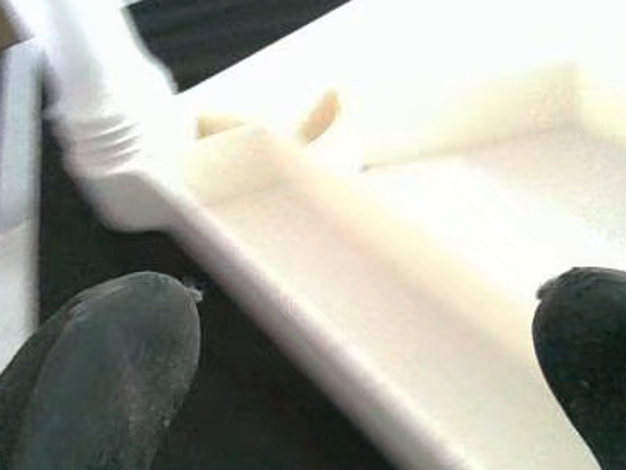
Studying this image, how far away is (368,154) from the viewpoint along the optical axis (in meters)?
0.284

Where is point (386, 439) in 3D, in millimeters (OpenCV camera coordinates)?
(22, 61, 204)

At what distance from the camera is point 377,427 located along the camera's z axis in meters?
0.206

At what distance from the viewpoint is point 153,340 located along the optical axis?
85mm

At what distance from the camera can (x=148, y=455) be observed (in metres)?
0.082

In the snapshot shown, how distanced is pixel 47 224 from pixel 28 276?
1.37 inches

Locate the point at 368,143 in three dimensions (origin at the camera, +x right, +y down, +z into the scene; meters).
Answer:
(0.023, -0.038, 0.289)

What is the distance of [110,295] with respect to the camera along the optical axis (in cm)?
8.4

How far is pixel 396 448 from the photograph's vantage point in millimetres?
201

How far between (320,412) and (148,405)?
0.476 ft

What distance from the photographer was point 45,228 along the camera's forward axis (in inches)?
13.50

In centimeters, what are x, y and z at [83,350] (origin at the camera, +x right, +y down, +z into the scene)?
(-2.4, 1.2, 7.1)

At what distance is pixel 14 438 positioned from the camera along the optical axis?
0.195ft

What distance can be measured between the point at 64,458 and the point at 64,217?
0.996ft

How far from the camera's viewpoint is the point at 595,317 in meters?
0.086
